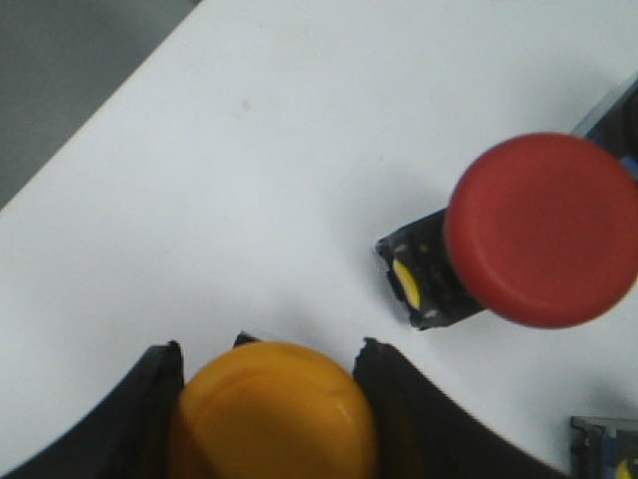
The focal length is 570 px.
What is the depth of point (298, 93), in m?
0.19
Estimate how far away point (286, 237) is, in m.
0.19
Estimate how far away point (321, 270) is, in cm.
18.6
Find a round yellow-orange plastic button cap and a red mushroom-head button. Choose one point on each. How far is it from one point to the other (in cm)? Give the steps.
Round yellow-orange plastic button cap: pixel (272, 447), depth ≈ 10.1 cm
Red mushroom-head button: pixel (539, 228), depth ≈ 11.1 cm
Offset across the image ≈ 6.5 cm
Depth offset = 11.1 − 10.1 = 1.0 cm
Distance = √(offset across the image² + depth offset²) = √(6.5² + 1.0²) = 6.6 cm
